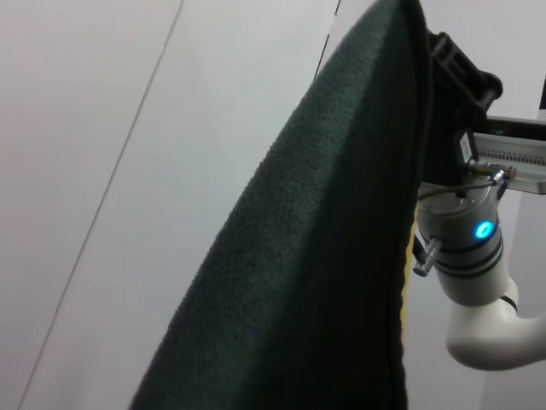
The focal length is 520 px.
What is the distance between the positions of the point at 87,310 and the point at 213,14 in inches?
16.58

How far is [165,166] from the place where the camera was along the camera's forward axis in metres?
0.661

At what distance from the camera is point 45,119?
0.493 meters

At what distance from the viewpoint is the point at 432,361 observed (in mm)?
793

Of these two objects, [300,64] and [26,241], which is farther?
[300,64]

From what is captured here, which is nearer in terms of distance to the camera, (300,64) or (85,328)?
(85,328)

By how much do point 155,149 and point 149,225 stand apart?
3.77 inches

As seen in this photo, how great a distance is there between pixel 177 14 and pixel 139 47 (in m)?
0.086

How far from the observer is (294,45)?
94.9 cm

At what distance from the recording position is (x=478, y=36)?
38.54 inches

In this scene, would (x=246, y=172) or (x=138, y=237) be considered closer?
(x=138, y=237)

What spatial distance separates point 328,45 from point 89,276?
27.88 inches

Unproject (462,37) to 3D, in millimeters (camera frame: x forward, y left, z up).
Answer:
(988, -368, 321)

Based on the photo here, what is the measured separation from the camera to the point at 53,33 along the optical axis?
19.20 inches

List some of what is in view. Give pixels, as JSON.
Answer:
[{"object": "towel", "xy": [307, 283]}]

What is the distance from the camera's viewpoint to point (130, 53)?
1.914 ft

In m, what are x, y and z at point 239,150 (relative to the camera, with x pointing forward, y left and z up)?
(0.818, 0.044, 0.089)

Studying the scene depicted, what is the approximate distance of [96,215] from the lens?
57.0cm
